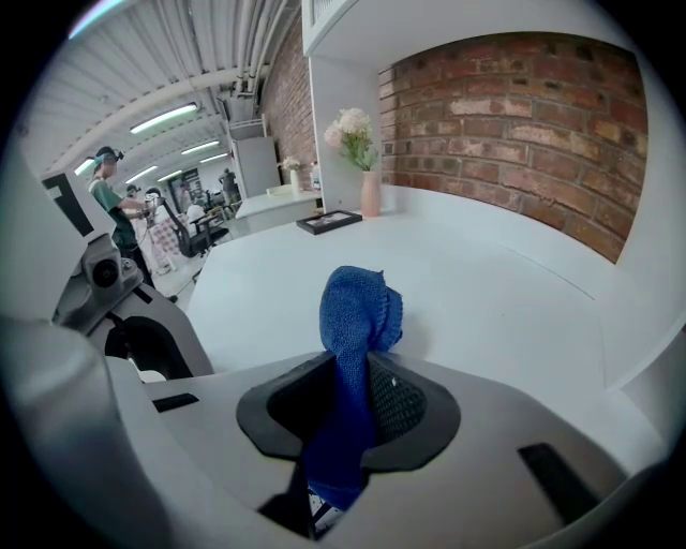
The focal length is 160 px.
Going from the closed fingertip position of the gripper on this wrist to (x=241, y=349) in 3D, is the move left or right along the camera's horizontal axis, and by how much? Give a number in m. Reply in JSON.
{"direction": "left", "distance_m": 0.107}

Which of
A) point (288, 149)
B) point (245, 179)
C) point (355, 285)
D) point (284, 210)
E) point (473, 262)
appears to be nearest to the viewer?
point (355, 285)

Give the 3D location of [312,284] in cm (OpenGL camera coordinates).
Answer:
(-5.5, -1.7, -22.0)

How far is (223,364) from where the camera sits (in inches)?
4.84

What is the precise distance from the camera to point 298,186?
1.366 metres

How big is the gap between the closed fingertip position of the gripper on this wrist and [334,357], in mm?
12

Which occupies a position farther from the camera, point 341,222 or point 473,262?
point 341,222

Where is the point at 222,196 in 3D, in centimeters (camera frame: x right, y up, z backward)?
(-303.7, 177.3, -298.8)

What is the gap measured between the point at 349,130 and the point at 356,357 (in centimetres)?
42.5

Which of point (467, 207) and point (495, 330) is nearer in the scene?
point (495, 330)

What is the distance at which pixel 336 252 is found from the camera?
0.966 feet

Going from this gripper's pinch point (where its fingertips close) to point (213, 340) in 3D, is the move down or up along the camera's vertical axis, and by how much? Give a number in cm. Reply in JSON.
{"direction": "down", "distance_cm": 2.5}

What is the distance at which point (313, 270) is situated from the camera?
0.249 meters

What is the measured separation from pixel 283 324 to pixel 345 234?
254 mm

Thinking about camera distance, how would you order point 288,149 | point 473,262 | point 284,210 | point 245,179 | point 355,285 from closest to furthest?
point 355,285 < point 473,262 < point 284,210 < point 288,149 < point 245,179

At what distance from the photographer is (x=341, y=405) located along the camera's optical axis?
90 millimetres

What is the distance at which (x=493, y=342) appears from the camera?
0.124 m

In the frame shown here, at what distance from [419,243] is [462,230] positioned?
163 mm

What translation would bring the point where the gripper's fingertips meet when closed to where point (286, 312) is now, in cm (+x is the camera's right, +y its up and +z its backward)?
(-7.0, 0.6, -7.3)

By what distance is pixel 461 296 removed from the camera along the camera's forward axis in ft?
0.594

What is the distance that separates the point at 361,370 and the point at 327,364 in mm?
22

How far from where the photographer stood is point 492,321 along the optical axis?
0.473 ft

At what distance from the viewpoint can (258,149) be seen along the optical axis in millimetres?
1644

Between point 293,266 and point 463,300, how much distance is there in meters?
0.257

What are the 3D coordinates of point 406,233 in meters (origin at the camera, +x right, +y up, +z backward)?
(0.124, 0.089, -0.353)

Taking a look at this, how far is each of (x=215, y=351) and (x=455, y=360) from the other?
0.238m

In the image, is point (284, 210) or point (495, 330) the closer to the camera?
point (495, 330)
